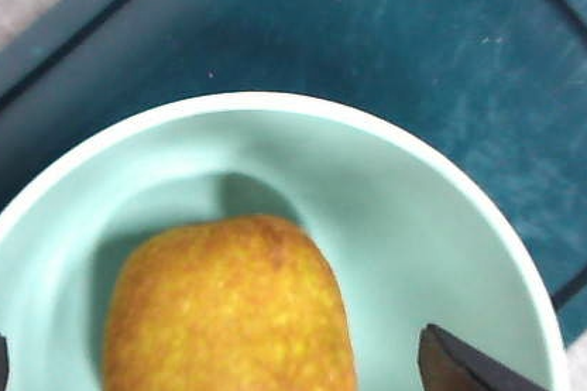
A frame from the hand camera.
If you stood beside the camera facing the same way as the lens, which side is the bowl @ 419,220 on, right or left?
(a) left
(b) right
b
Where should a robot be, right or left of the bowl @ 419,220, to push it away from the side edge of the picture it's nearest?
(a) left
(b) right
b
